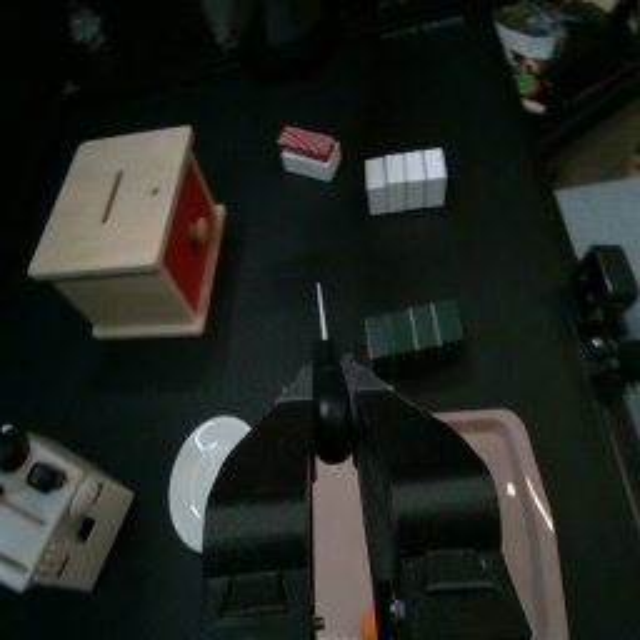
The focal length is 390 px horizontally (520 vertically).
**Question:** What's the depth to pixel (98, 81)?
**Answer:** Pixel (98, 81) has a depth from the camera of 68.0 centimetres.

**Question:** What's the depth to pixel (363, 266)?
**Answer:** Pixel (363, 266) has a depth from the camera of 43.8 centimetres.

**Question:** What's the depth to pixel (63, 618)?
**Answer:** Pixel (63, 618) has a depth from the camera of 36.1 centimetres.

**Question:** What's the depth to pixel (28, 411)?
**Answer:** Pixel (28, 411) has a depth from the camera of 45.6 centimetres.

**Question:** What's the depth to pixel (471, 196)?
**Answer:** Pixel (471, 196) has a depth from the camera of 44.4 centimetres.

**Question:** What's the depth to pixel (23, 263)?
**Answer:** Pixel (23, 263) has a depth from the camera of 55.3 centimetres.

